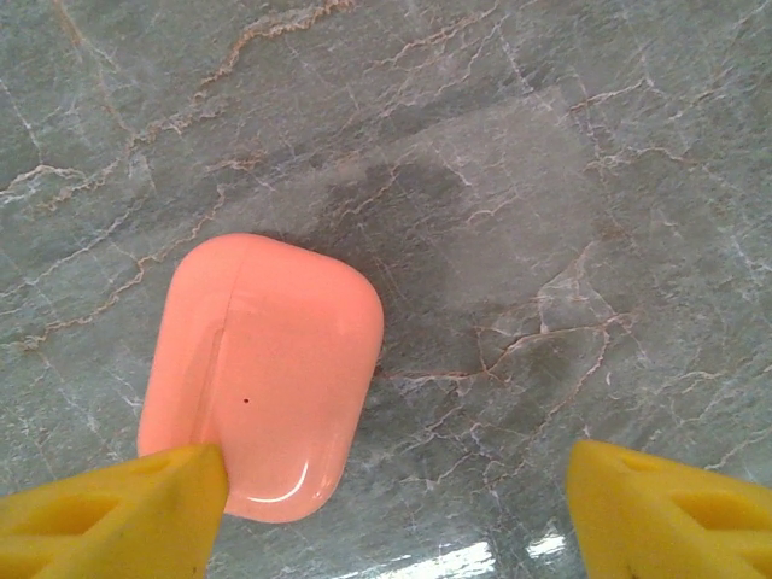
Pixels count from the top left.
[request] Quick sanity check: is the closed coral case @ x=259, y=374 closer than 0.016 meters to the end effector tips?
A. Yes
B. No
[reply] B
